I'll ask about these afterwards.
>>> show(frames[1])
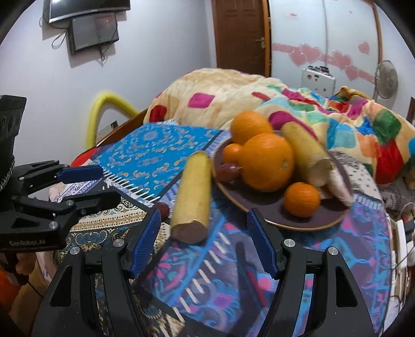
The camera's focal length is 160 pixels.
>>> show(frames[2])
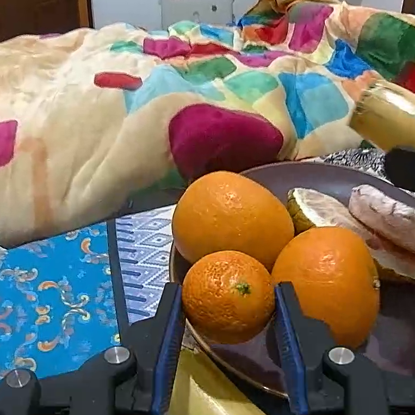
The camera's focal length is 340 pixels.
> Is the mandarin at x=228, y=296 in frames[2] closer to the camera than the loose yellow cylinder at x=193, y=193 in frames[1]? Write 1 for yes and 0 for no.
1
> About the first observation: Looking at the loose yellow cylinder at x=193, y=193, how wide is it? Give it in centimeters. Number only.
3.3
